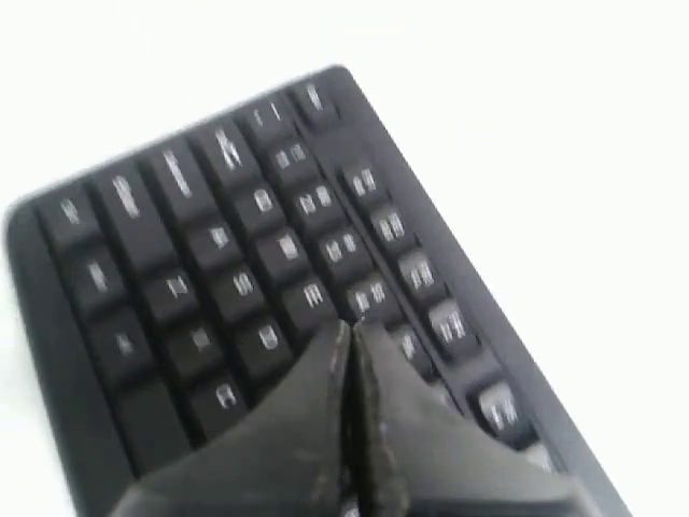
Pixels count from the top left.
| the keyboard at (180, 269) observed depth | 6.9 inches |
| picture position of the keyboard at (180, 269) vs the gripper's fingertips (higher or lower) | higher |
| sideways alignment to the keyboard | 2.2 inches left |
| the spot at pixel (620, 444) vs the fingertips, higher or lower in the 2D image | lower |
